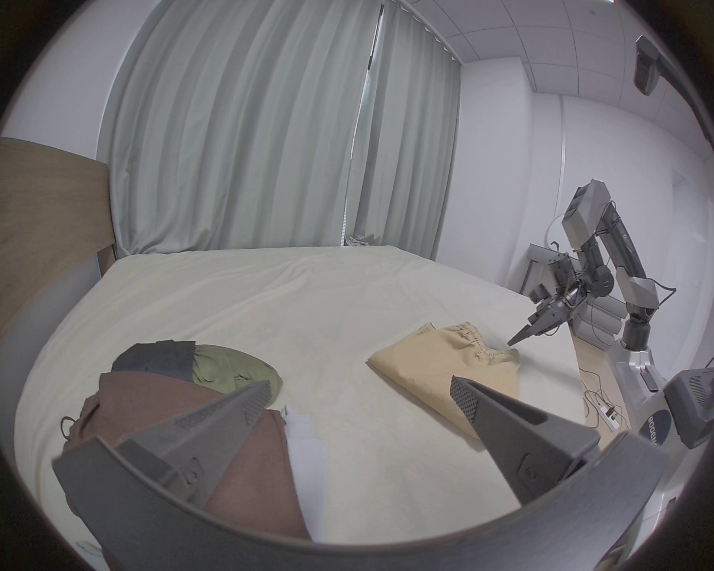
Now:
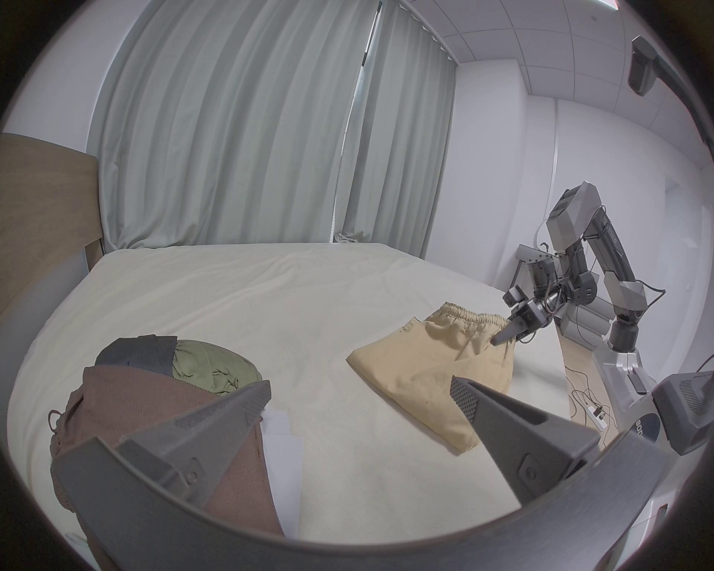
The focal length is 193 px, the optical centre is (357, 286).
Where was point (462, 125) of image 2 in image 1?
[469, 125]
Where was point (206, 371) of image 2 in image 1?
[228, 376]
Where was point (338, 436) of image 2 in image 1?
[361, 438]
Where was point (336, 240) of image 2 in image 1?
[347, 243]
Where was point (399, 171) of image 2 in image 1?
[408, 174]
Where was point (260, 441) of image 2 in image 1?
[286, 445]
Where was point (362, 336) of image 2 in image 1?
[380, 339]
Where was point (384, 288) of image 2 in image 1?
[398, 290]
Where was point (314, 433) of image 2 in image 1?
[338, 436]
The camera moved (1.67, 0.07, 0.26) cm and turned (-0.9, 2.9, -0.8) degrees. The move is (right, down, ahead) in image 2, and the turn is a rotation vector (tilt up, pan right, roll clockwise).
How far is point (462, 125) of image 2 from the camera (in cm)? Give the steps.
Match in image 1: (469, 125)
Lens distortion: too large to triangulate
Depth by eye ≈ 162.8 cm
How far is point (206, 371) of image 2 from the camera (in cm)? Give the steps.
Match in image 1: (228, 376)
Lens distortion: too large to triangulate
Depth by eye ≈ 20.6 cm
